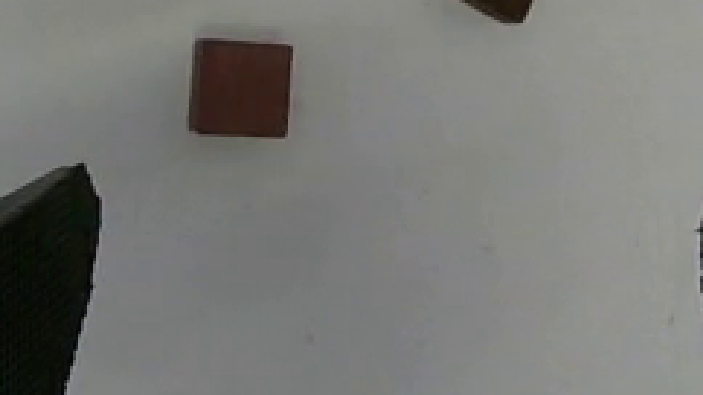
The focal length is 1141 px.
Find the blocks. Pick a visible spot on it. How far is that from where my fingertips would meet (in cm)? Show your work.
Where the fingertips would meet: at (392, 192), depth ≈ 14.9 cm
Blocks: at (242, 88), depth ≈ 35.6 cm
Ahead = object depth − fingertip depth = 35.6 − 14.9 = 20.7 cm
Right of the fingertips ≈ -5.5 cm
Down from the fingertips ≈ -0.8 cm
Total distance = √(ahead² + right² + down²) = √(20.7² + (-5.5)² + (-0.8)²) = 21.4 cm
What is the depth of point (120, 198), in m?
0.353
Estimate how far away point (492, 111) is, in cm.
41.0
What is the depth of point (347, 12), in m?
0.386
